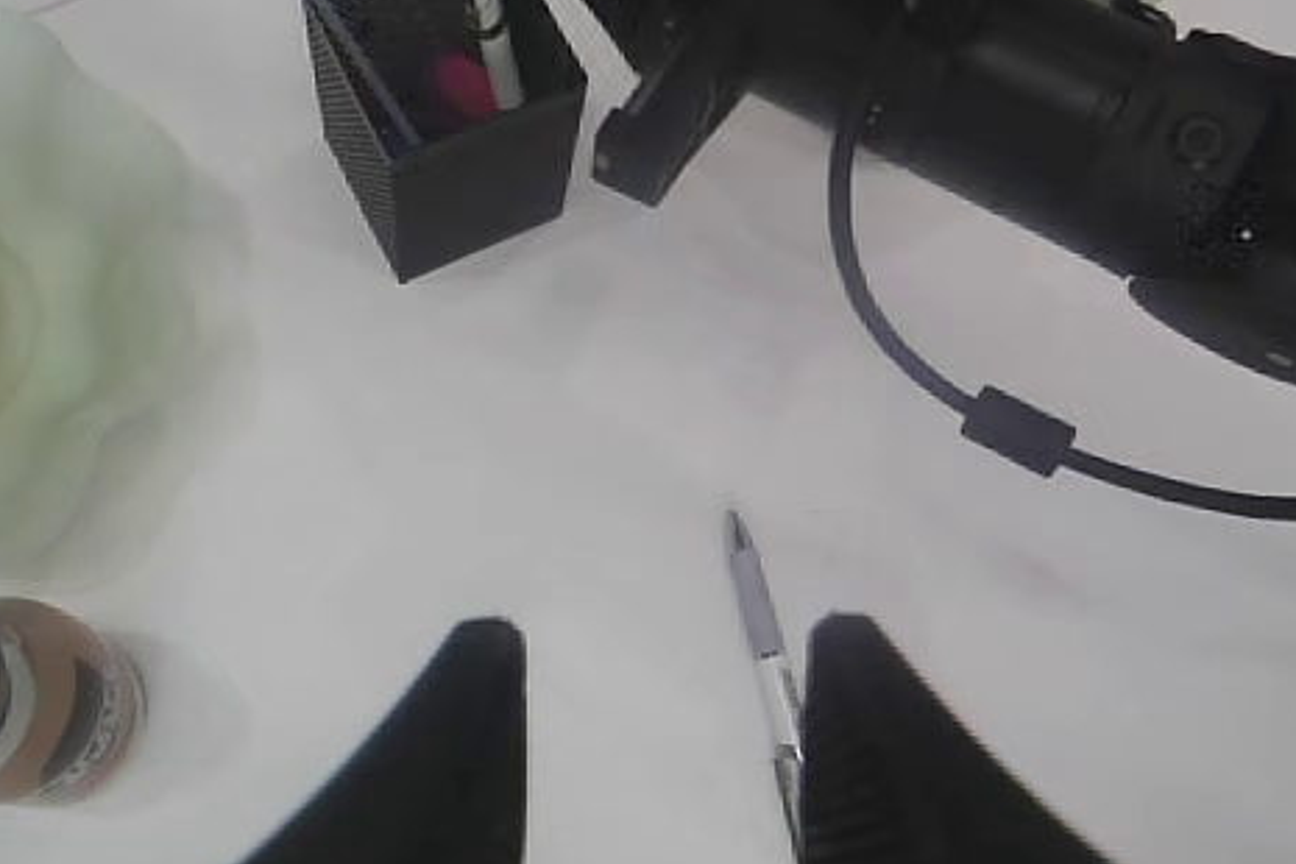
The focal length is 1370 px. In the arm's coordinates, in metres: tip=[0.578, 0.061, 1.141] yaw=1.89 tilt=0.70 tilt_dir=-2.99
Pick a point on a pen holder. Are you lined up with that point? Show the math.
Pen holder: pixel (447, 193)
Where the gripper would land if it went straight down: (496, 791)
Gap right in the image ≈ -0.028 m
Gap up in the image ≈ 0.196 m
Image right, in the arm's axes = (cos(yaw), sin(yaw)) = (cos(1.89), sin(1.89)) = (-0.314, 0.949)
Image up, in the arm's axes = (-sin(yaw), cos(yaw)) = (-0.949, -0.314)
Move = gap right * image right + gap up * image up = -0.028 * (-0.314, 0.949) + 0.196 * (-0.949, -0.314) = (-0.177, -0.088) m
New position = tip + move = (0.578, 0.061) + (-0.177, -0.088) = (0.401, -0.027) m
Length of the move = sqrt((-0.177)^2 + (-0.088)^2) = 0.198 m
Lined up (within 0.02 m)? 0.198 >= 0.02, so no
